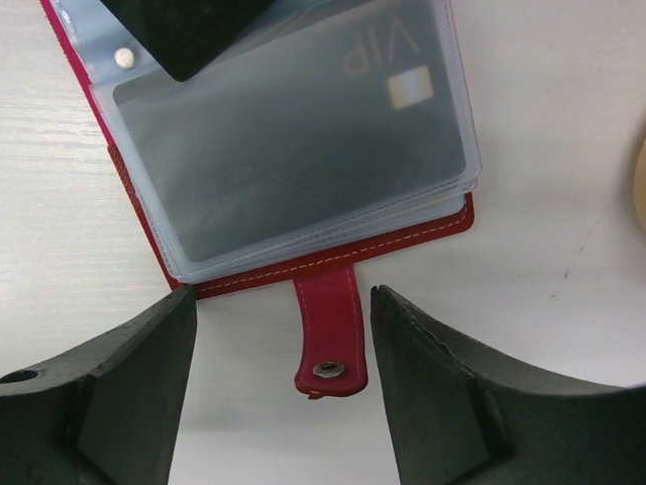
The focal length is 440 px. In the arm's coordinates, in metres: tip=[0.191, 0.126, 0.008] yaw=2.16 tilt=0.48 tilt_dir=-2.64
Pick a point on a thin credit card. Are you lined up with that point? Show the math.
Thin credit card: pixel (308, 133)
Where the gripper would land: (281, 287)
Error right in the picture ≈ 0.008 m
Error up in the picture ≈ 0.055 m
Picture right, in the arm's axes = (cos(yaw), sin(yaw)) = (cos(2.16), sin(2.16)) = (-0.556, 0.831)
Picture up, in the arm's axes = (-sin(yaw), cos(yaw)) = (-0.831, -0.556)
Move = error right · picture right + error up · picture up = 0.008 · (-0.556, 0.831) + 0.055 · (-0.831, -0.556) = (-0.050, -0.024) m
Target = tip + move = (0.191, 0.126) + (-0.050, -0.024) = (0.141, 0.102) m
Length of the move = √((-0.050)² + (-0.024)²) = 0.055 m
Lined up (within 0.02 m)? 0.055 ≥ 0.02, so no
